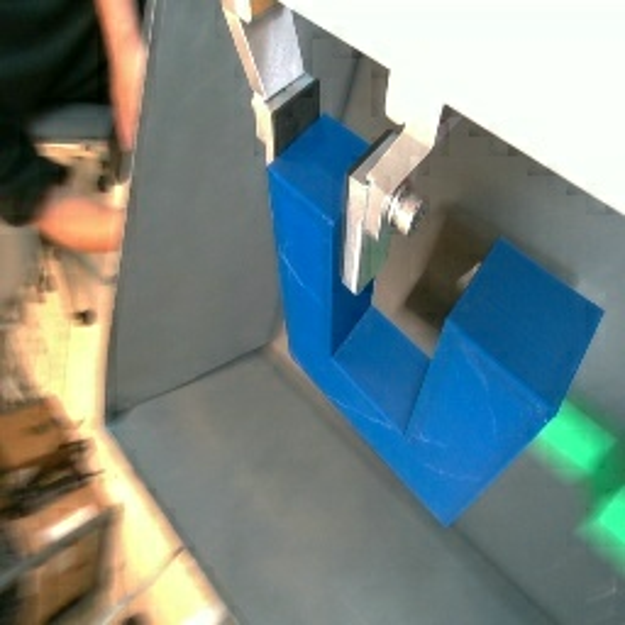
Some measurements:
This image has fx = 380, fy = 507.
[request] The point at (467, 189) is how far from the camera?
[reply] About 37.6 cm.
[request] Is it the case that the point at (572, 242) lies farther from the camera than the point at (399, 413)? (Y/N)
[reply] Y.
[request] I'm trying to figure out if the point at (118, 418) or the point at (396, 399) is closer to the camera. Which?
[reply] The point at (396, 399).
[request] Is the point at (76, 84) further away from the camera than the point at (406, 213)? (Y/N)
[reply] Y.
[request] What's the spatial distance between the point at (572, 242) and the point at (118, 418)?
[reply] About 55.3 cm.
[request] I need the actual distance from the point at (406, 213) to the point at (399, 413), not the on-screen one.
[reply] About 7.6 cm.
